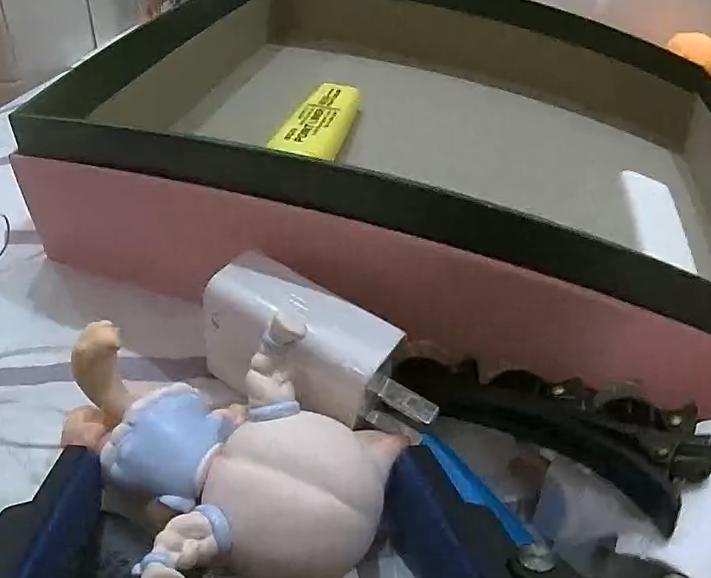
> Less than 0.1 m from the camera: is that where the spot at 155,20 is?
nope
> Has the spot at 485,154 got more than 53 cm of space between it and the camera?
nope
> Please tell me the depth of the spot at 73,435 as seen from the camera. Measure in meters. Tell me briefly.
Relative to the camera, the spot at 73,435 sits at a depth of 0.11 m.
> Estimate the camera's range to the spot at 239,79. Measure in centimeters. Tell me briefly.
The distance from the camera to the spot at 239,79 is 27 cm.
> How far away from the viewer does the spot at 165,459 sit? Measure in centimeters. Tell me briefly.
From where the picture was taken, the spot at 165,459 is about 11 cm away.
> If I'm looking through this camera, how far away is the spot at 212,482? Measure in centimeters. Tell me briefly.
The camera is separated from the spot at 212,482 by 10 cm.
